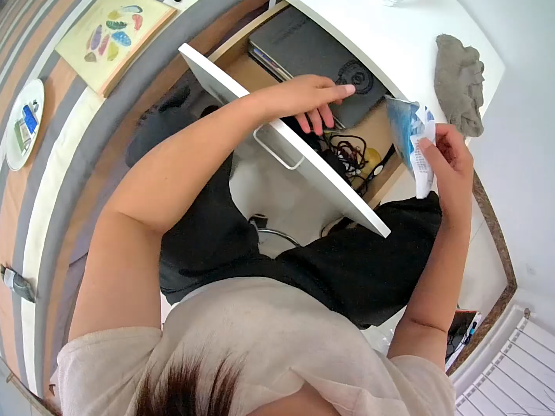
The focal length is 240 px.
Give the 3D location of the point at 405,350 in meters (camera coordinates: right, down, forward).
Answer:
(0.189, 0.217, 0.275)

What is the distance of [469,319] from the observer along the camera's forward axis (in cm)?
62.7

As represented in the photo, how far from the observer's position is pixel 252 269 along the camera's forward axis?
0.487m

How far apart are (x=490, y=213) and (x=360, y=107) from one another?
1020 millimetres

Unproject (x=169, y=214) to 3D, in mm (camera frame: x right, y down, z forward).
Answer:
(-127, 7, 259)

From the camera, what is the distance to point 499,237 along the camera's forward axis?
2.850 ft

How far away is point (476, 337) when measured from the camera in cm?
103.5

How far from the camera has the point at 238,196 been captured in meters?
0.767

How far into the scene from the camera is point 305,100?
26.4 centimetres

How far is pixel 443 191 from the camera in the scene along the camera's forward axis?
0.759 ft

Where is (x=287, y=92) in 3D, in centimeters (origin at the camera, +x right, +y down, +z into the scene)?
(1.0, -13.7, 25.9)

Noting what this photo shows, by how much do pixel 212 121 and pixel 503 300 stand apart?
2034mm

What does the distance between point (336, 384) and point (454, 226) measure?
230 mm

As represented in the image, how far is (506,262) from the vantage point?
905mm

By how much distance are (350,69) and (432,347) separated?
490 mm

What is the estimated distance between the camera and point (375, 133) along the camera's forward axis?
460mm
